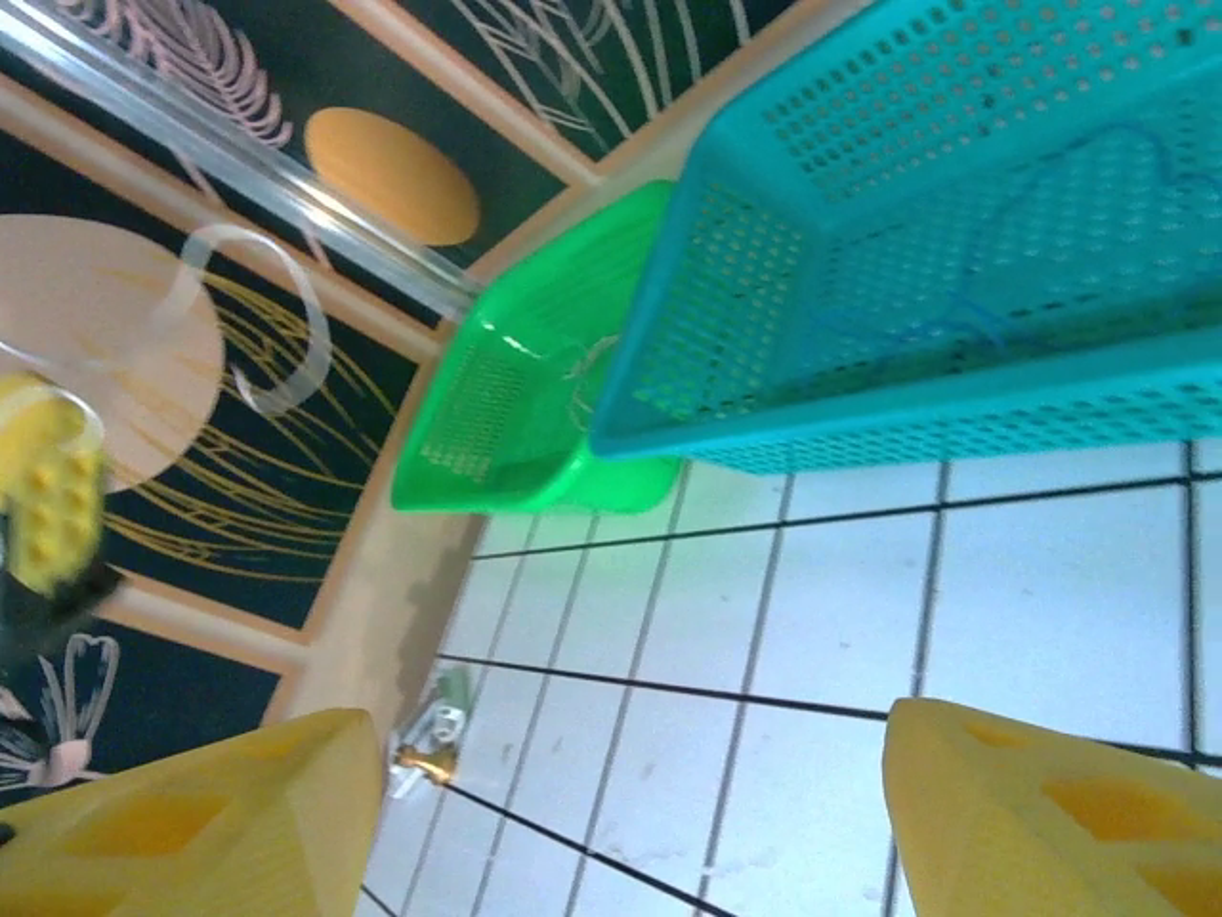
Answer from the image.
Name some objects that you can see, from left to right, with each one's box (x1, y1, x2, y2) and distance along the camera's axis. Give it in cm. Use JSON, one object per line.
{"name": "green plastic basket", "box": [391, 181, 680, 512], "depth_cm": 81.0}
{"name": "teal plastic basket", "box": [592, 0, 1222, 474], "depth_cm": 43.5}

